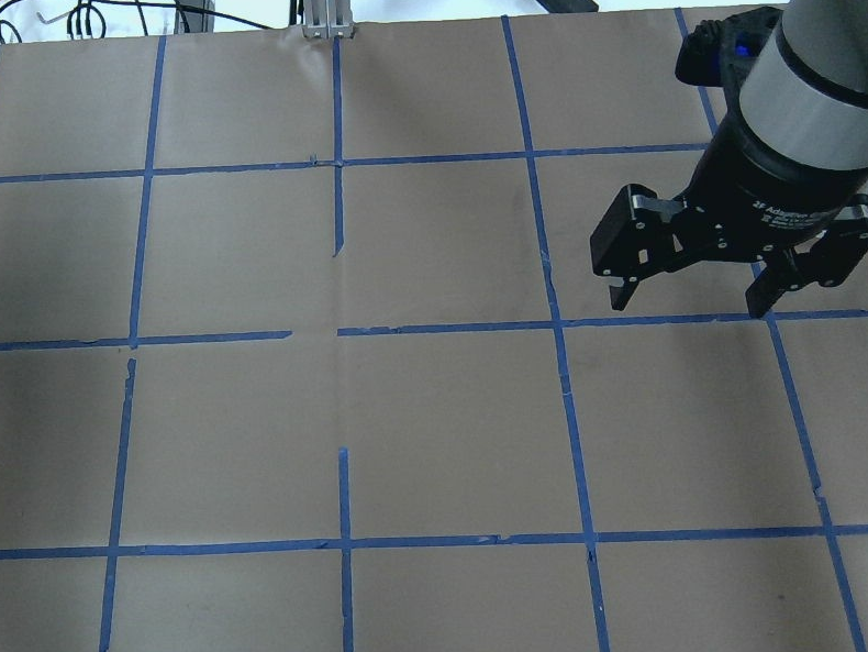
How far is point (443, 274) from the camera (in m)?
0.907
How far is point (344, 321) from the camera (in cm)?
89.2
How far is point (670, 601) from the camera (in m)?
0.746
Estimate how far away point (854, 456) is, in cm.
79.5
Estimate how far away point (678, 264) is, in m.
0.467
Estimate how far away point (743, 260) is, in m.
0.466
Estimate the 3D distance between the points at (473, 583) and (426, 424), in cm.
17.0
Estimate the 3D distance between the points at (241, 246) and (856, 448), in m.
0.707
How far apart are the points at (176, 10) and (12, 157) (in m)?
0.366
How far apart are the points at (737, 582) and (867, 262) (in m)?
0.416
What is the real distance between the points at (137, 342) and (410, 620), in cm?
43.2
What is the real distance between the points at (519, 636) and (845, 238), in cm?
46.8
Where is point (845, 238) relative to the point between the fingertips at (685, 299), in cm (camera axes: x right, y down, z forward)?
5.2, -3.1, -8.6
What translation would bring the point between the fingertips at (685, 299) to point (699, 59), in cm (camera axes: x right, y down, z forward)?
-3.7, -12.9, -9.7
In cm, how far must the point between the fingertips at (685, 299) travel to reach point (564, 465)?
31.8
